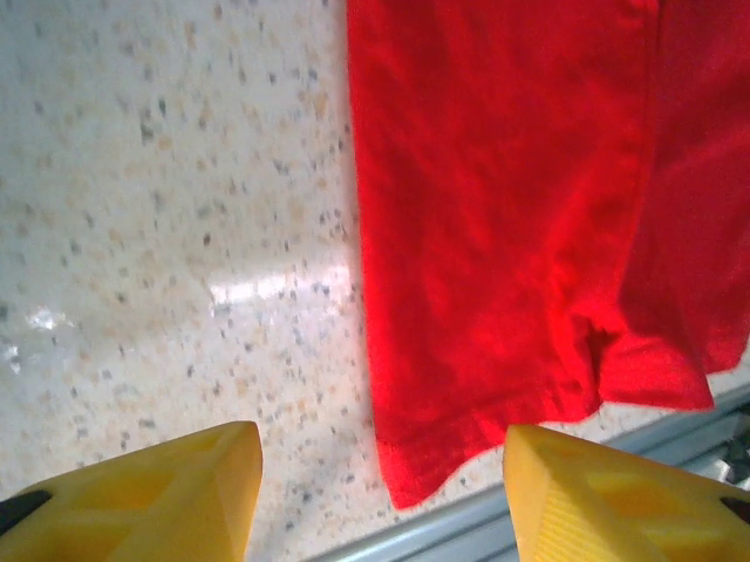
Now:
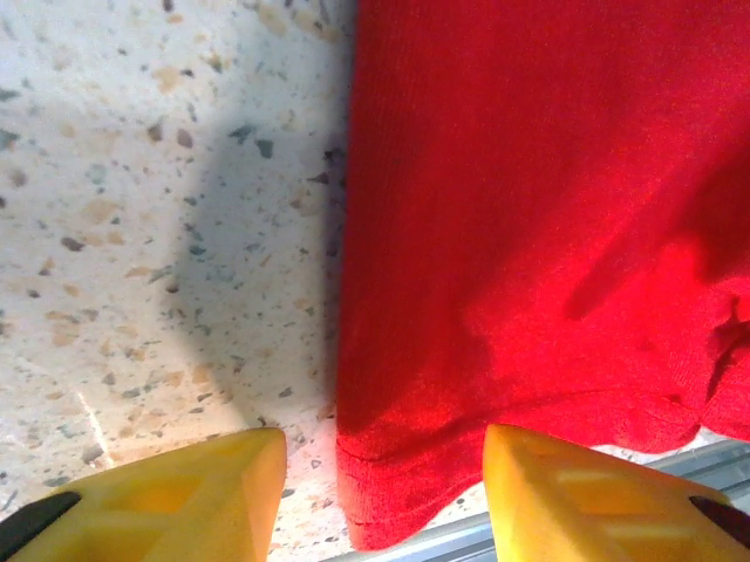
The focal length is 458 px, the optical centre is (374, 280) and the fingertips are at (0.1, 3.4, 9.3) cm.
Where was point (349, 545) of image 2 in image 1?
[392, 511]
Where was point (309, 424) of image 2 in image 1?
[359, 428]
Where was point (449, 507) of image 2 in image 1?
[452, 479]
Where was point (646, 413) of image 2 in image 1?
[562, 397]
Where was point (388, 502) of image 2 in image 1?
[410, 470]
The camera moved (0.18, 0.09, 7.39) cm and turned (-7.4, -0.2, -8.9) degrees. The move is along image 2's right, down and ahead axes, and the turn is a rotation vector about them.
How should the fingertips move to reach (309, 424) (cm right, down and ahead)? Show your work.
In image 1: (359, 428)
Lens distortion: small
Corrected for the turn = (359, 428) rotated by (7.4, 0.2, 8.9) degrees = (344, 361)
Shift in y = 361 - 424 = -63 px
Pixels from centre = 361 - 280 = 81 px
Depth = (focal length · move down - pixels from centre · move ahead) / shift = (458 · 0.09 - 81 · 7.39) / (-63) = (41.22 - 598.59) / (-63) = -557.37 / (-63) = 8.8 cm
Right of the camera = (x - centre x) · depth / focal length = (309 - 374) · 8.8 / 458 = -1.2 cm
Down from the camera = (y - centre y) · depth / focal length = (424 - 280) · 8.8 / 458 = 2.8 cm
From the fingertips = (right, down, depth) - fingertips = (-1.2, 2.8, 8.8) - (0.1, 3.4, 9.3) = (-1.3, -0.6, -0.5) cm
Between the fingers? yes
